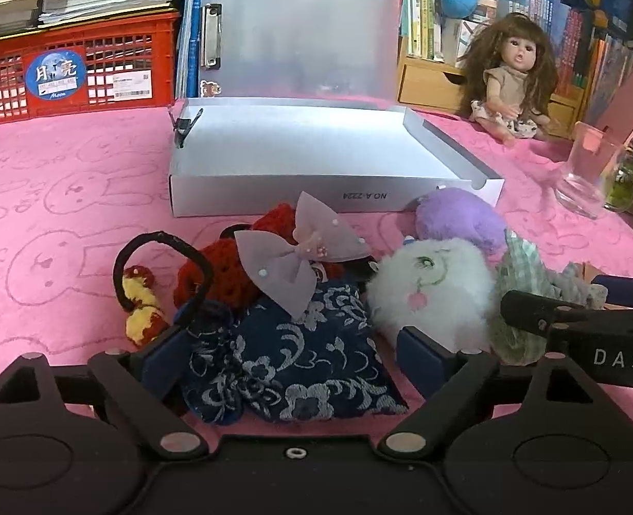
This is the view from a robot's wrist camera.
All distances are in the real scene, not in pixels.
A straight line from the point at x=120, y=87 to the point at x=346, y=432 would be 55 centimetres long.
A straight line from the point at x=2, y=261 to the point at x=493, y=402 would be 30 centimetres long.
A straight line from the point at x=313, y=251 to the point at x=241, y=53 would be 44 centimetres long.
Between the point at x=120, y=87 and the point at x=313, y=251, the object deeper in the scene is the point at x=120, y=87.
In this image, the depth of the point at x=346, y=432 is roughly 16 centimetres.
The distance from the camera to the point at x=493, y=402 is 9 centimetres.
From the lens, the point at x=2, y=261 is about 21 centimetres away.
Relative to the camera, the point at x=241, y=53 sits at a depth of 50 centimetres.
